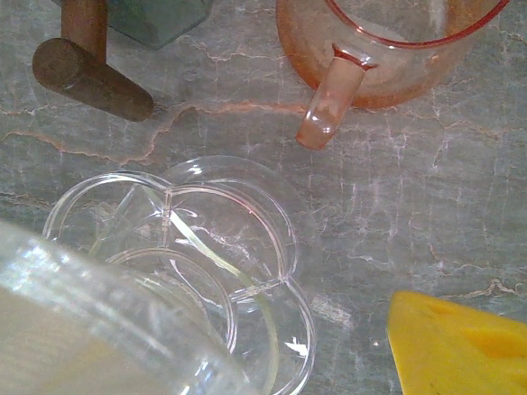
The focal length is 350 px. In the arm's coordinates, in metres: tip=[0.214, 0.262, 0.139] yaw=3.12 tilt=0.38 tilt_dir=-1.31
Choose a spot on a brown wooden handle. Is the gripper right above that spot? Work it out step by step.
Brown wooden handle: pixel (69, 66)
Where the gripper would land: (291, 215)
Gap right in the image ≈ -0.075 m
Gap up in the image ≈ 0.071 m
Image right, in the arm's axes = (cos(yaw), sin(yaw)) = (cos(3.12), sin(3.12)) = (-1.000, 0.022)
Image up, in the arm's axes = (-sin(yaw), cos(yaw)) = (-0.022, -1.000)
Move = gap right * image right + gap up * image up = -0.075 * (-1.000, 0.022) + 0.071 * (-0.022, -1.000) = (0.073, -0.073) m
New position = tip + move = (0.214, 0.262) + (0.073, -0.073) = (0.287, 0.189) m
Distance to move = sqrt(0.073^2 + (-0.073)^2) = 0.103 m
Lined up (within 0.02 m)? 0.103 >= 0.02, so no
